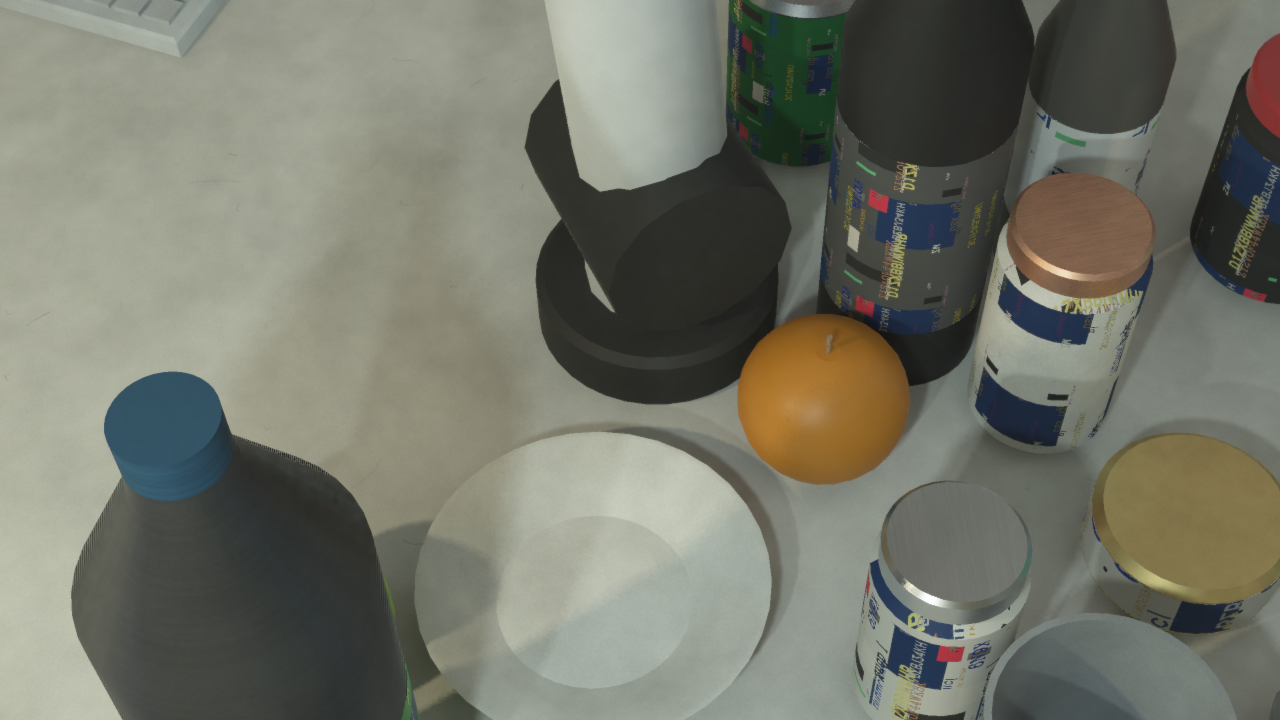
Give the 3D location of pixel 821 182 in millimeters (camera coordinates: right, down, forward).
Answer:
(93, -91, 932)

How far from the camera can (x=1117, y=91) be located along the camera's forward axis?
0.771 metres

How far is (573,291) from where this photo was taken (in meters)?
0.846

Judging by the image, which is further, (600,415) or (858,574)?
(600,415)

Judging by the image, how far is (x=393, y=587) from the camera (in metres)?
0.793

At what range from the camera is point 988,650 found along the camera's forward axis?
2.233 feet

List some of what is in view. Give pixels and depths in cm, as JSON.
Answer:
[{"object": "plate", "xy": [593, 582], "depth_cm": 78.8}]

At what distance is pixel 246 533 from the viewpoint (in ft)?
1.600

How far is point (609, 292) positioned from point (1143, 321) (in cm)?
27.4

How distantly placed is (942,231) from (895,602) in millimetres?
173

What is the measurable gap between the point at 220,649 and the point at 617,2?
295 mm

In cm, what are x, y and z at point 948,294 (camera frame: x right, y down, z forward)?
(13.6, -2.9, 80.3)

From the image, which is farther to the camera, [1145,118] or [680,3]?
[1145,118]

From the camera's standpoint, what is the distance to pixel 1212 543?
29.88 inches

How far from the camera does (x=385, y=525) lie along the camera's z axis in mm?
812

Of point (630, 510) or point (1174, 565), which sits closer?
point (1174, 565)

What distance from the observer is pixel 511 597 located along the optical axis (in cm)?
78.5

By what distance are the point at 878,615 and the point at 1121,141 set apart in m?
0.251
